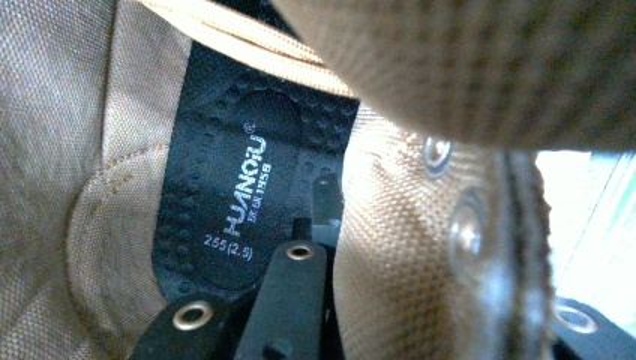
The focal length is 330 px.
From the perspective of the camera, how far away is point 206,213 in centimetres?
13.2

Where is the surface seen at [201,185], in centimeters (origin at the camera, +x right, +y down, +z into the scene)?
(-4.6, 0.2, 13.1)

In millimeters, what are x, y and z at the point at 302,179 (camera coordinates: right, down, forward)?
(-6, -1, 132)

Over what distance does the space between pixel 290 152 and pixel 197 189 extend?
4.0cm

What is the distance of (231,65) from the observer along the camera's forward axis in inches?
4.95

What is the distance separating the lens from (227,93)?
0.13 meters

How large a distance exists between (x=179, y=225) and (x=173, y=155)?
0.03 metres

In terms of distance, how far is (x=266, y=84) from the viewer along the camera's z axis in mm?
127

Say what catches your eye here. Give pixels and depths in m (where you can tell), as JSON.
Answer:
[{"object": "woven side wall", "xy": [405, 248]}, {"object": "black insole", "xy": [227, 180], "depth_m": 0.131}]

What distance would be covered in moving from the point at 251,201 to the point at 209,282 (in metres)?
0.04

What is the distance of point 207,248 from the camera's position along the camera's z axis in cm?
13.4

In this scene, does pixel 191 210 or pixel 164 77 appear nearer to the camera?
pixel 164 77

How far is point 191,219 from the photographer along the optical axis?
0.435ft

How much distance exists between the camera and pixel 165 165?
0.394ft

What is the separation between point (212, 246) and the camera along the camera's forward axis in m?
0.13

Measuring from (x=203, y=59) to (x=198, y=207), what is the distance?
0.06m
